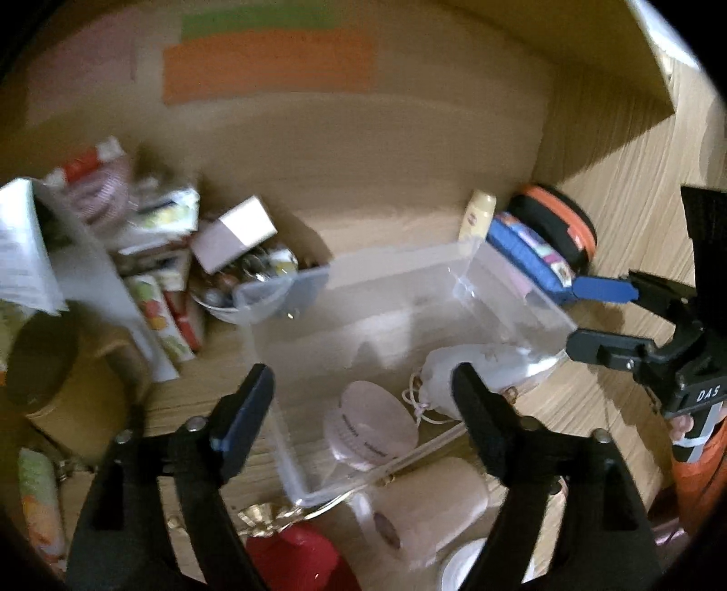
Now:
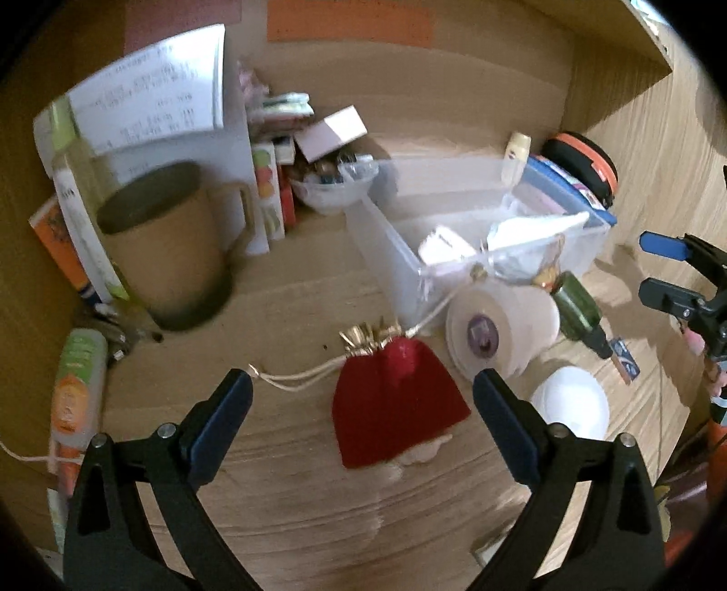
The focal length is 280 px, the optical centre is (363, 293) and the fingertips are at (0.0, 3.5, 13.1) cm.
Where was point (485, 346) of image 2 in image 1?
[390, 539]
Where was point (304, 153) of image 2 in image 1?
[203, 264]
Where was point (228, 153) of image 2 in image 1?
[102, 291]
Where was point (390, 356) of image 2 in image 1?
[288, 540]
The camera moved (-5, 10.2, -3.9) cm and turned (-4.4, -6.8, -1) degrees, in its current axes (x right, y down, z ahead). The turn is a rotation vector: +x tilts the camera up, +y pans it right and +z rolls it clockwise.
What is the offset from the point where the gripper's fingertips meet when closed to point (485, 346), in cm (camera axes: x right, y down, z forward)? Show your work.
In image 1: (390, 539)
Lens distortion: too large to triangulate
Depth by eye ~ 16.3 cm
Right of the camera ~ 7.8 cm
Down from the camera ~ 3.3 cm
Offset = (right, down, depth) - fingertips = (7.8, 3.3, 16.3) - (0.0, 3.5, 13.1) = (7.8, -0.2, 3.2) cm
Is that point where the fingertips would close? no
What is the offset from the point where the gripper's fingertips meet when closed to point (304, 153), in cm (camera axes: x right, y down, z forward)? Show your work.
In image 1: (203, 264)
Lens distortion: too large to triangulate
Depth by eye ~ 26.2 cm
Right of the camera ~ -6.1 cm
Down from the camera ~ -14.5 cm
Offset = (right, down, depth) - fingertips = (-6.1, -14.5, 26.2) - (0.0, 3.5, 13.1) = (-6.1, -18.0, 13.1) cm
Is that point where the fingertips would close? no
